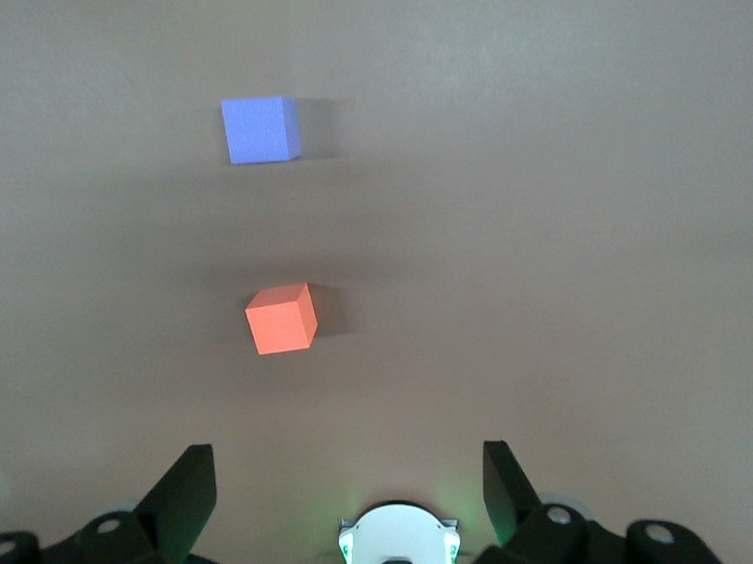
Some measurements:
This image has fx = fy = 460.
1. If the robot must leave behind whichever item appears nearer the bottom of the photo, which of the blue block located at (x=260, y=123) or the orange block located at (x=280, y=314) does it take?
the blue block
2. To move the blue block located at (x=260, y=123) toward the frame edge it is already nearest, should the wrist yaw right or left?
right
